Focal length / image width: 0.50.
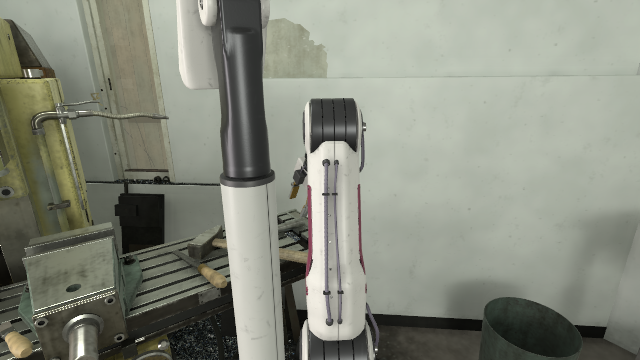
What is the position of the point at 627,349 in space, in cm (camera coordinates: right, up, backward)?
(175.8, -96.9, -188.6)

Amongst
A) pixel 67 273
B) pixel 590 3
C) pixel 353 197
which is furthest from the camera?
pixel 590 3

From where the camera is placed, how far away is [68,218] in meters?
1.036

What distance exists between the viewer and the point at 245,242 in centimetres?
31.3

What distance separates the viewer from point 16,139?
921 millimetres

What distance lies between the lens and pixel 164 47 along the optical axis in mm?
1827

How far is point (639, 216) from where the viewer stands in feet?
5.693

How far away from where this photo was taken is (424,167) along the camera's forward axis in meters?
1.764

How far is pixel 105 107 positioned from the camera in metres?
2.013

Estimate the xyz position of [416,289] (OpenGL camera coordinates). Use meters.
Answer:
(0.584, -0.663, -1.996)

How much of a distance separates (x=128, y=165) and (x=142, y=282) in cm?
152.7

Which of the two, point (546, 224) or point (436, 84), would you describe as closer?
point (436, 84)

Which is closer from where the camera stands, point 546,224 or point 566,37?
point 566,37

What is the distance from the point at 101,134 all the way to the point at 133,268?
1.497m

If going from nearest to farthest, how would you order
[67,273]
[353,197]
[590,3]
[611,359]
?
[353,197], [67,273], [590,3], [611,359]

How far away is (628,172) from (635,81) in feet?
1.478

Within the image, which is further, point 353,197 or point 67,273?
point 67,273

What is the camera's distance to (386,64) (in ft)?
5.727

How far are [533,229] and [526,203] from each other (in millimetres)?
164

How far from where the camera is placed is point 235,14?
259 millimetres

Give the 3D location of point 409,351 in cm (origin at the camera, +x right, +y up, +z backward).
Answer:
(51.5, -98.7, -189.8)

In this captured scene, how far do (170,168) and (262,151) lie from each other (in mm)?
1952

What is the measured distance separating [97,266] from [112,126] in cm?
165.1
